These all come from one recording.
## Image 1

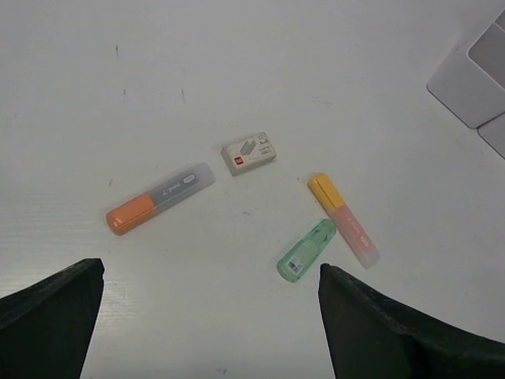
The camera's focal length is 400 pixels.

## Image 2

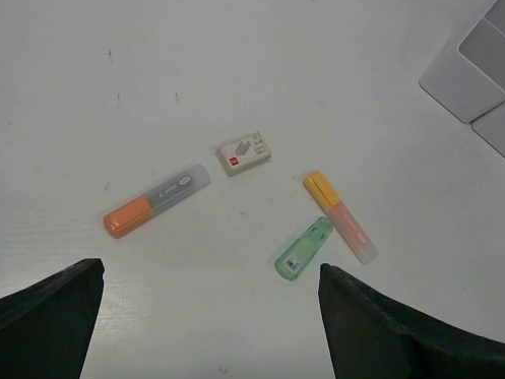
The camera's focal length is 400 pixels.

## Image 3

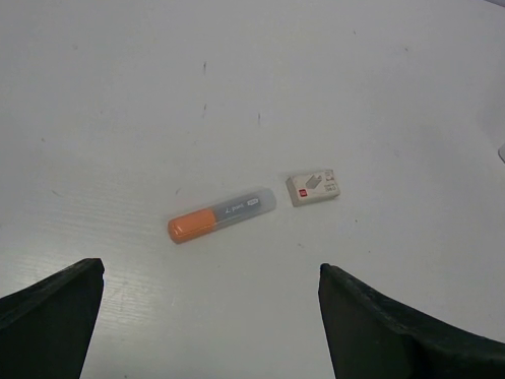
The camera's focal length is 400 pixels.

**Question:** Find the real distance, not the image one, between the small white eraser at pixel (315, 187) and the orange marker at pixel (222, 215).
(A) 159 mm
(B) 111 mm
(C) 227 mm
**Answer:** (B) 111 mm

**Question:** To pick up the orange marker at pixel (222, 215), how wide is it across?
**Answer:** 25 mm

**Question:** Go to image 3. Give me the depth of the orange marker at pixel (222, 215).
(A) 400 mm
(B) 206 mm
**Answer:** (A) 400 mm

